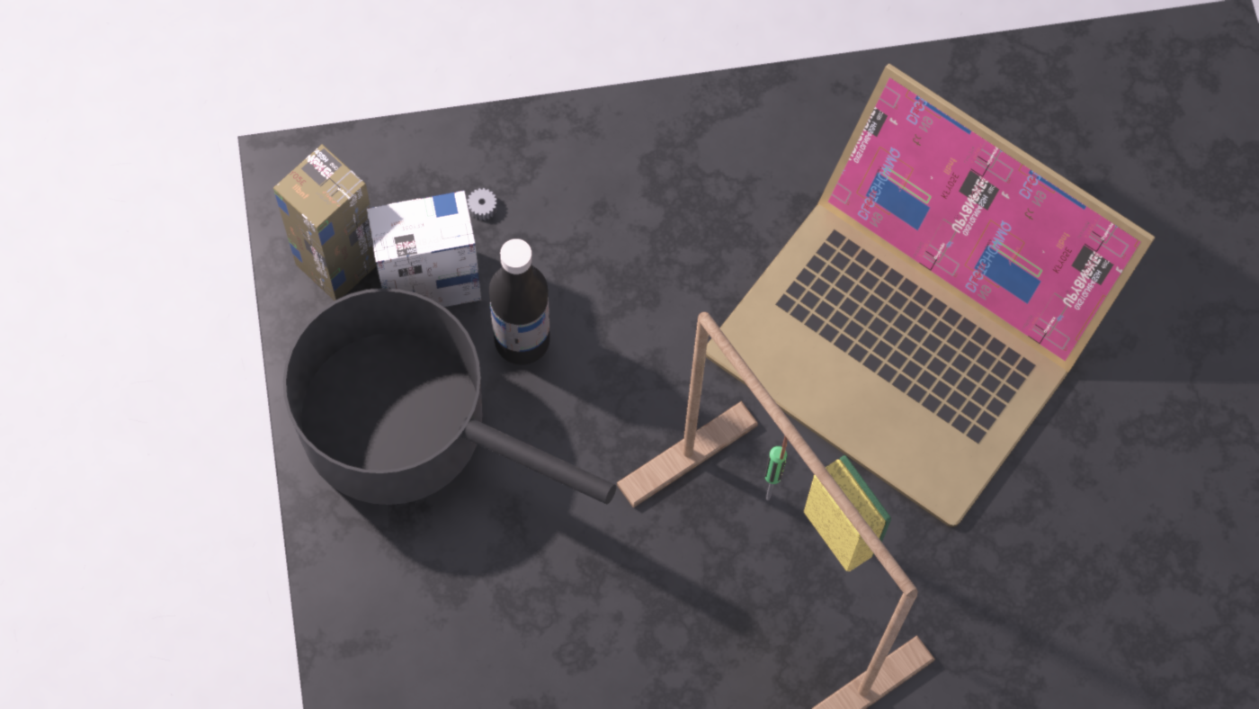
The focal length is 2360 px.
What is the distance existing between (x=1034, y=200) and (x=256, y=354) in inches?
56.34

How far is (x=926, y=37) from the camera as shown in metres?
3.69

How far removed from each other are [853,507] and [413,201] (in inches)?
24.60

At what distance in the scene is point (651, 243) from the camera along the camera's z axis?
2580 mm

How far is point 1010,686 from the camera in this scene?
2411mm

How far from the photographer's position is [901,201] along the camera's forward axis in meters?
2.53

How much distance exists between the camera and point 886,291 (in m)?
2.55

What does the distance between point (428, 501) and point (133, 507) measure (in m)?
1.05

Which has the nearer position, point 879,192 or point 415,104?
point 879,192

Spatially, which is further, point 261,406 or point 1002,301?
point 261,406

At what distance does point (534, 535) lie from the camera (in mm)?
2460

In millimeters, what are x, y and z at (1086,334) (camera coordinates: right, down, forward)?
(481, -21, 2485)

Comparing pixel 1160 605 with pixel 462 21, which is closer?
pixel 1160 605

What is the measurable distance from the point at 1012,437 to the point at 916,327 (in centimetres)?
15.6

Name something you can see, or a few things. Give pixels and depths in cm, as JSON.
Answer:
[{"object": "pot", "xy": [398, 401], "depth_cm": 250.6}, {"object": "screwdriver", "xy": [774, 468], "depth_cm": 218.1}]

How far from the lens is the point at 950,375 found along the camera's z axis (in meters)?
2.52

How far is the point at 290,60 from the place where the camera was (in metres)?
3.65

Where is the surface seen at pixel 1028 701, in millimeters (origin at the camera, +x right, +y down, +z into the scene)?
(406, 353, 2405)
